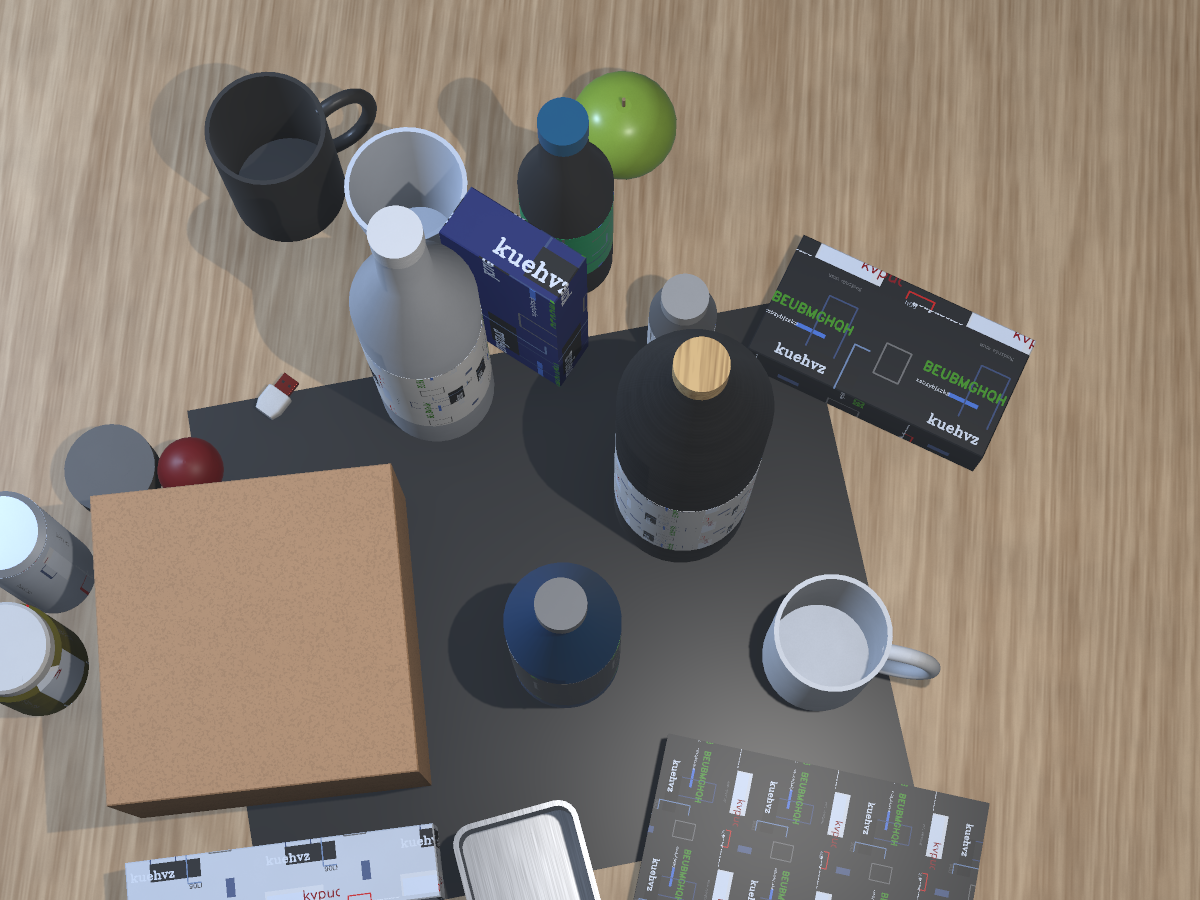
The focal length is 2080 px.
<question>camera to the bottle seen at (421, 329) distance pls</question>
<answer>1.19m</answer>
<question>Checking: how far is the ball seen at (190, 463) from my camera right now?</question>
<answer>1.34m</answer>
<question>At what distance from the camera does the box seen at (523, 285) appear?</question>
<answer>1.23m</answer>
<question>Now find how far the ball seen at (190, 463) is from the box seen at (523, 285).</question>
<answer>0.27m</answer>
<question>Depth ordering question: the point at (305, 584) in front of the point at (689, 351) relative to the camera? Answer yes or no.</question>
<answer>no</answer>
<question>Of the point at (544, 583) and the point at (726, 136), which one is farther from the camera?</question>
<answer>the point at (726, 136)</answer>
<question>Camera-to-point at (715, 376) range?</question>
<answer>1.08m</answer>
